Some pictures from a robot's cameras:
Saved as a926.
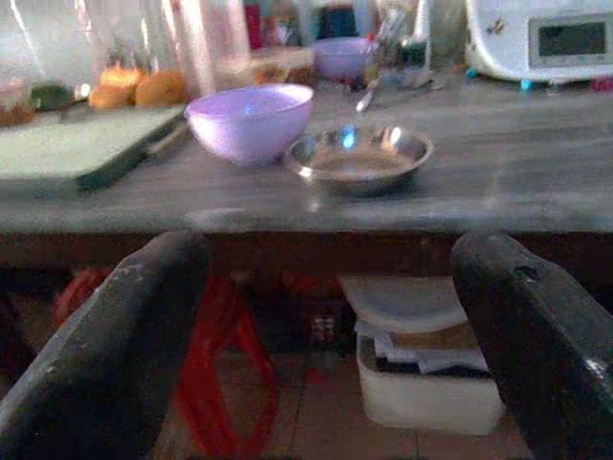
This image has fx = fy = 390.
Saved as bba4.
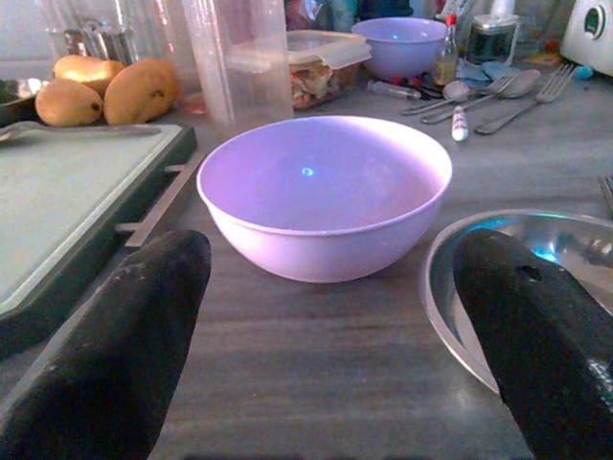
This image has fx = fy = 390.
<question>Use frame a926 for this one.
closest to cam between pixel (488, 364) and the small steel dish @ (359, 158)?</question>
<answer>pixel (488, 364)</answer>
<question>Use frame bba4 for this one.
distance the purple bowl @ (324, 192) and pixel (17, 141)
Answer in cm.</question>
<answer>approx. 34.9 centimetres</answer>
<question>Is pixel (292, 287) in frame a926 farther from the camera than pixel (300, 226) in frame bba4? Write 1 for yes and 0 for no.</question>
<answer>1</answer>
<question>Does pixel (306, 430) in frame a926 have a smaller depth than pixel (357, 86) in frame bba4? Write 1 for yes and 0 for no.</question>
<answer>0</answer>
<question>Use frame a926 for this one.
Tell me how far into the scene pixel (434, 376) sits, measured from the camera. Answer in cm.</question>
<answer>approx. 77.9 centimetres</answer>
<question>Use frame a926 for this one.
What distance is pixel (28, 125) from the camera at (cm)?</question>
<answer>approx. 59.1 centimetres</answer>
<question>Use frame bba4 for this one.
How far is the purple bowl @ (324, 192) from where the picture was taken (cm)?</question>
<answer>approx. 27.4 centimetres</answer>
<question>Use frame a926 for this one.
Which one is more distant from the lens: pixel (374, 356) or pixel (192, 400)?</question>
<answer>pixel (374, 356)</answer>
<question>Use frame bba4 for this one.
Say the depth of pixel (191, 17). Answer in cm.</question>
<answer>approx. 33.4 centimetres</answer>
